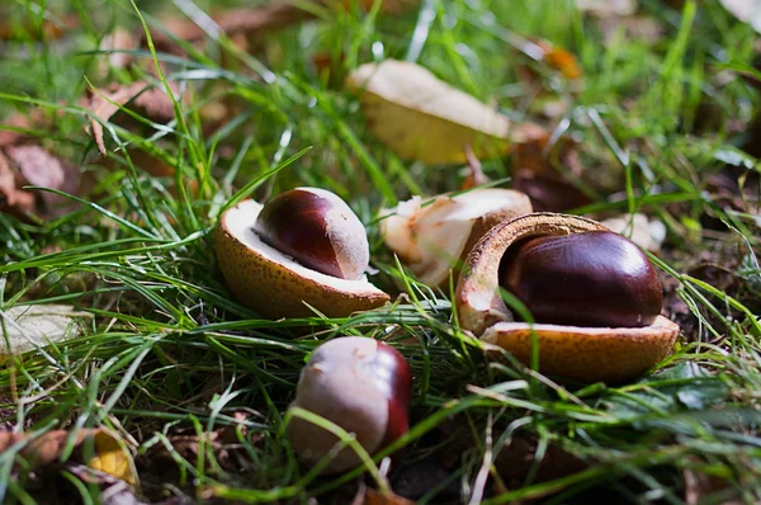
The physical length of the brown chestnut located at column 584, row 281 comes to roughly 3.3 cm.
The physical length of the chestnut in husk located at column 566, row 298 comes to roughly 4.4 cm.
The depth of the fallen leaf located at column 430, row 116 is 33.0 cm.
The width of the brown seed pod located at column 552, row 338 is 4.1 cm.
